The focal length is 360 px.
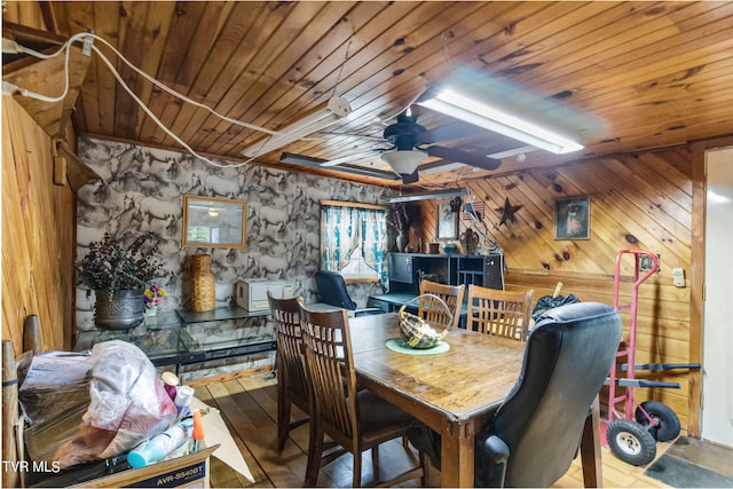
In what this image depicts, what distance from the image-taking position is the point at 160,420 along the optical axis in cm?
92

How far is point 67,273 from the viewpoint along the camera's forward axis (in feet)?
7.72

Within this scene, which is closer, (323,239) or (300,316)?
(300,316)

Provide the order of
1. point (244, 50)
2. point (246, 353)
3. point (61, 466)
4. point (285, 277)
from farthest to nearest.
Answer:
point (285, 277), point (246, 353), point (244, 50), point (61, 466)

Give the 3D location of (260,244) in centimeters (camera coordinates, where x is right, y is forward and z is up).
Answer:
(-112, 377, 0)

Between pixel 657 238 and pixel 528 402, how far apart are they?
2.52m

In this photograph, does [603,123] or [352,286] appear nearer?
[603,123]

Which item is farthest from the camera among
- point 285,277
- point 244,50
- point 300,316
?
point 285,277

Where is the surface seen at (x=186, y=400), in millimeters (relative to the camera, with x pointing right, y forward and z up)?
(-525, 1035, -454)

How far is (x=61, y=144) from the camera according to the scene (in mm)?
1722

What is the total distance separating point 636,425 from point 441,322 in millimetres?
1380

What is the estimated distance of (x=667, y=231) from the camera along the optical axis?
280 centimetres

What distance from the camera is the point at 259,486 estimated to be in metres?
1.99

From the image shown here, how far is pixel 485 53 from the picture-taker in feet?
5.02

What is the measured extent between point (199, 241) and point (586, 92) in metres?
3.27

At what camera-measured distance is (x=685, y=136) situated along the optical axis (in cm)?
258

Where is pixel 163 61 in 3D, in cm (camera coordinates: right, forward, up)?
(-94, 164, 85)

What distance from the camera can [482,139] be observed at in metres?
2.72

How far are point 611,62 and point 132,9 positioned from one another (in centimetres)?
198

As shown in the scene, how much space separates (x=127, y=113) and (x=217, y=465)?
2.37 m

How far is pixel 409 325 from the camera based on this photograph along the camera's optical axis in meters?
2.06

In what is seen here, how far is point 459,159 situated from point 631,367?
200cm

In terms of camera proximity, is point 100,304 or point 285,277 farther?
point 285,277
